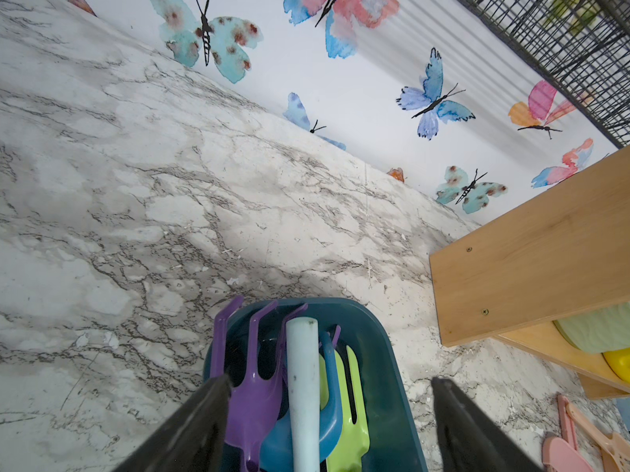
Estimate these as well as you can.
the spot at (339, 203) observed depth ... 420 millimeters
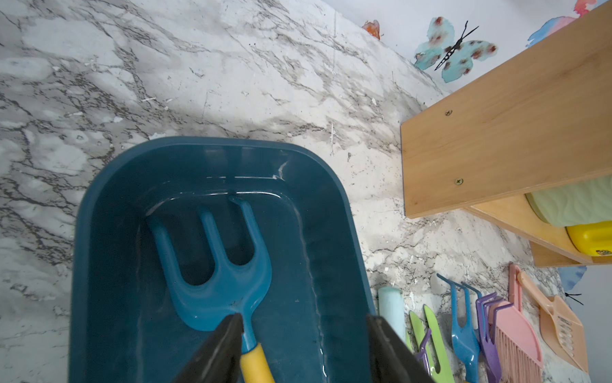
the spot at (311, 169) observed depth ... 191 millimeters
